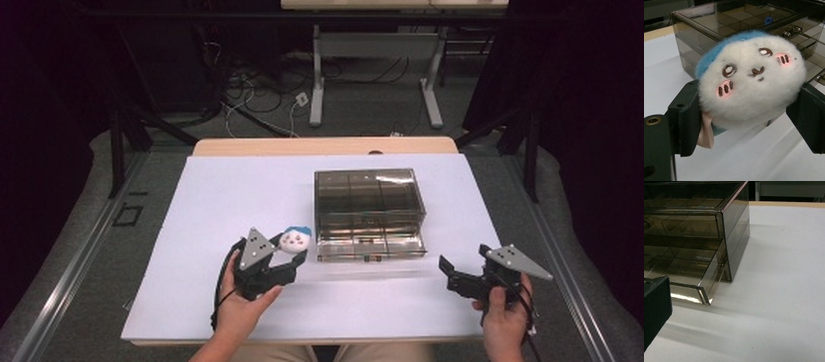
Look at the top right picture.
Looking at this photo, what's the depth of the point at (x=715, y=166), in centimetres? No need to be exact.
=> 18cm
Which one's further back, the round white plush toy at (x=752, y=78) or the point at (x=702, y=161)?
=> The point at (x=702, y=161)
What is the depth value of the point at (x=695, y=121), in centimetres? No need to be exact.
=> 8cm
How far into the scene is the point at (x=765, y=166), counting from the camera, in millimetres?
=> 183mm
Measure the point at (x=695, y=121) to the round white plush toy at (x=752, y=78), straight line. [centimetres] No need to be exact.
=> 4cm
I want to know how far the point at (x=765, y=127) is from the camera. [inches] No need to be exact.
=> 9in
